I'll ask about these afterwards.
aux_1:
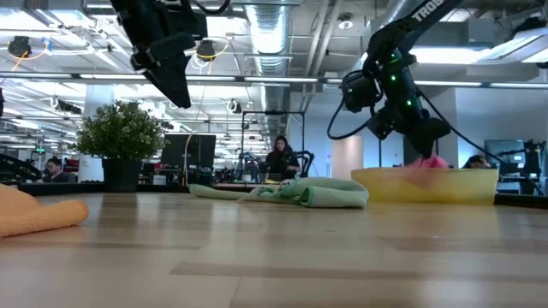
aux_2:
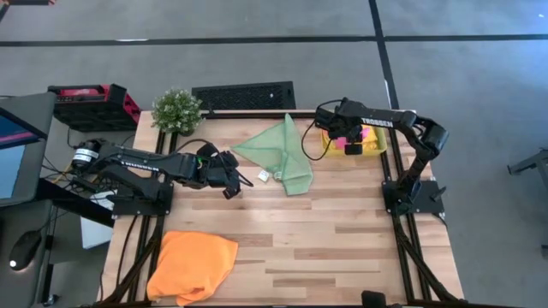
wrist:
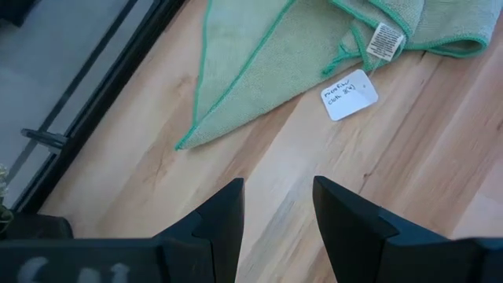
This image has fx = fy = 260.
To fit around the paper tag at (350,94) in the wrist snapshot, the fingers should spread 51 millimeters.
